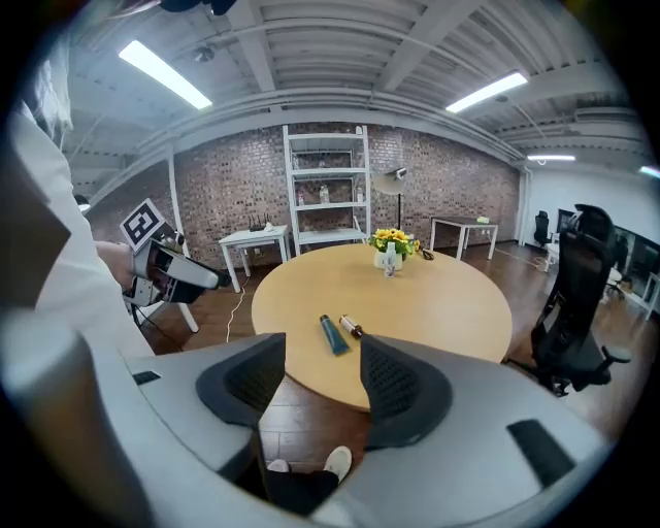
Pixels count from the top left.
Estimate depth: point (414, 185). A rough figure will do.
8 feet.
Could you estimate how far the tube at (333, 335) is from the camera? A rough figure will do. Not visible? Then just say NOT_FOUND.
1 foot.
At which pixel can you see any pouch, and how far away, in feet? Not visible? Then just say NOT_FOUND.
NOT_FOUND
